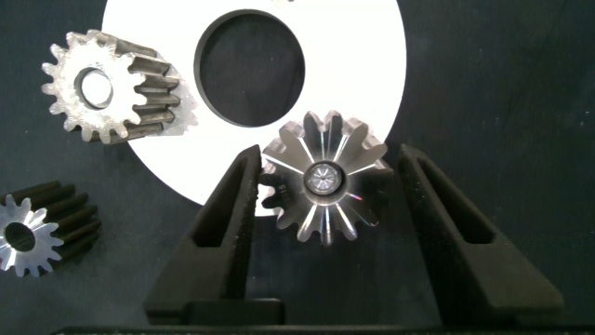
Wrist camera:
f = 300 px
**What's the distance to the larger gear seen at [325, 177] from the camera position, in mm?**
Approximately 109 millimetres.

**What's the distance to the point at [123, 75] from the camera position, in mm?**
That's 113 millimetres.

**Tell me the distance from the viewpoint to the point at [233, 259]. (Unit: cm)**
7.5 centimetres from the camera.

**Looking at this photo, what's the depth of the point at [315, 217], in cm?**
About 11.1 centimetres from the camera.

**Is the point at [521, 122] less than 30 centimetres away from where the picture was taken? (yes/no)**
yes

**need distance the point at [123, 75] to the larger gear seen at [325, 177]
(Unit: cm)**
Looks like 8.5 centimetres.

